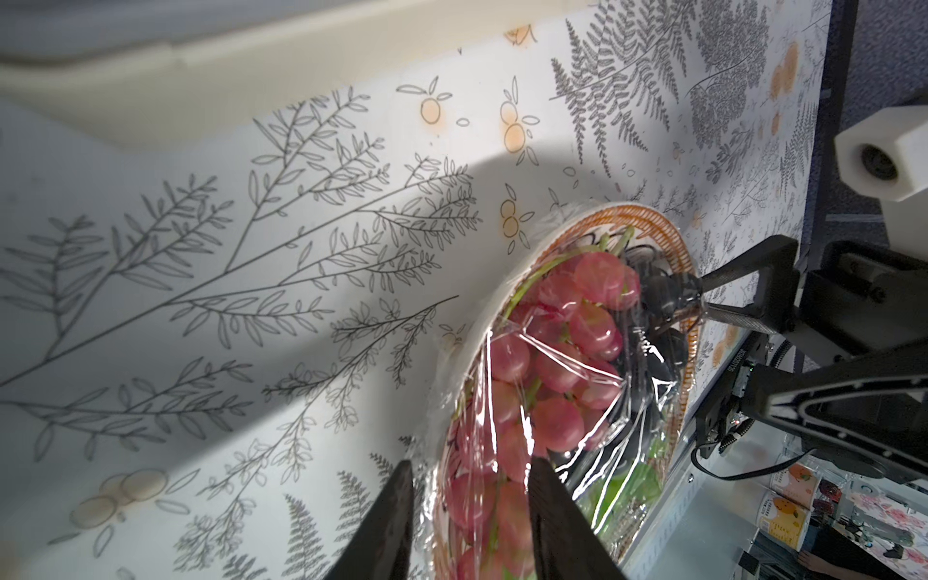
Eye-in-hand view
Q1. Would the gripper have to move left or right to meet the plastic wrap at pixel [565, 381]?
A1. right

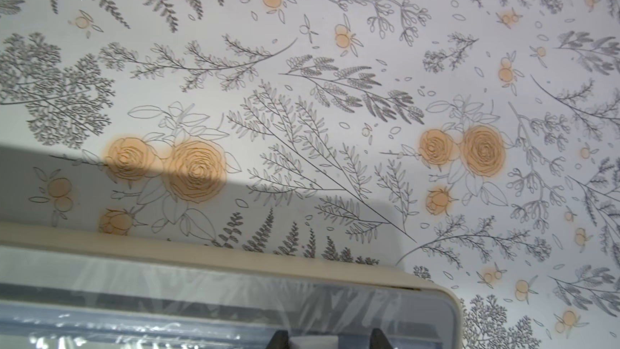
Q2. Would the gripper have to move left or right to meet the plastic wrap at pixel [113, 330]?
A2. left

